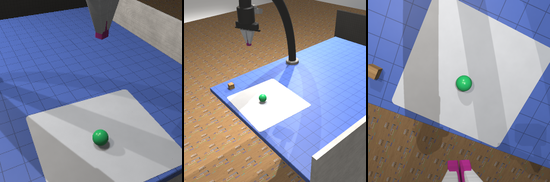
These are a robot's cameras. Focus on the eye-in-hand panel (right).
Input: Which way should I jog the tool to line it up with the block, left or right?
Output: left
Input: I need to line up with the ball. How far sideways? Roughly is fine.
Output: 0.04 m to the right
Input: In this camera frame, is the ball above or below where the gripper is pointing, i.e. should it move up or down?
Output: up
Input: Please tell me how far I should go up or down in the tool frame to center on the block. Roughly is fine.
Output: 0.05 m up
